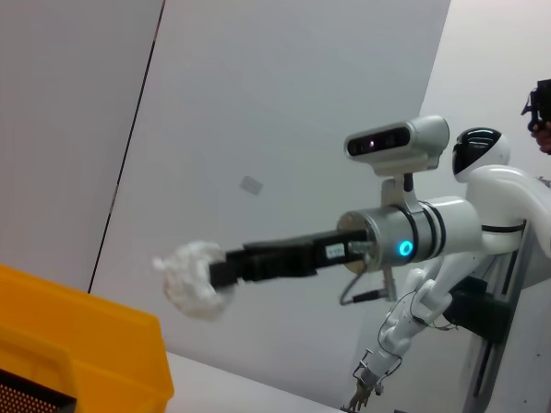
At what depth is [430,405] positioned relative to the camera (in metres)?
2.27

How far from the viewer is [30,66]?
59.8 cm

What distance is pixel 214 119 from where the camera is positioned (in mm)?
812

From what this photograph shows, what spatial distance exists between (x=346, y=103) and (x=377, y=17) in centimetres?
12.4

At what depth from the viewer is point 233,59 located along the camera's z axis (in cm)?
80.9

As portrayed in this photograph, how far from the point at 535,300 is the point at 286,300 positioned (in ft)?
4.23

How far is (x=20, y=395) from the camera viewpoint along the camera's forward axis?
344mm

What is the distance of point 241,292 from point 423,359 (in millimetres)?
1704

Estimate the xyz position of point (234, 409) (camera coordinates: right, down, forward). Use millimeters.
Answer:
(-47, 238, 660)

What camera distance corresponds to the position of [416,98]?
2.539 ft

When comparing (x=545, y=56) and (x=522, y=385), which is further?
(x=545, y=56)

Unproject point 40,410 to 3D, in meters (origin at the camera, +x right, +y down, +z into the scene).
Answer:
(-0.141, 0.123, 0.340)

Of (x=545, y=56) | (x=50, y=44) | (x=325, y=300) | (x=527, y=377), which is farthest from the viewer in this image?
(x=545, y=56)

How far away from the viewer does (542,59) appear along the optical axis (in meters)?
2.20

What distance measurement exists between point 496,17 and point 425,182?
697 mm

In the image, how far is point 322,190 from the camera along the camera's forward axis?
2.592 ft

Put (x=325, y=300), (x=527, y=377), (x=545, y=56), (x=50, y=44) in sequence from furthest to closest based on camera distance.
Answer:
(x=545, y=56) → (x=527, y=377) → (x=325, y=300) → (x=50, y=44)

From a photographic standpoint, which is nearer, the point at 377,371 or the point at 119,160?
the point at 119,160

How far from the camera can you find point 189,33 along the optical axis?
0.82 metres

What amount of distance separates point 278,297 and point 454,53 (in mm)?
1764

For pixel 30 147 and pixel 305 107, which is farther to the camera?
pixel 305 107

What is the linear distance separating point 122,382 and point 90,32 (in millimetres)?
416

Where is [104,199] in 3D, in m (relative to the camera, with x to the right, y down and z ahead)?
(-0.246, -0.010, 0.812)
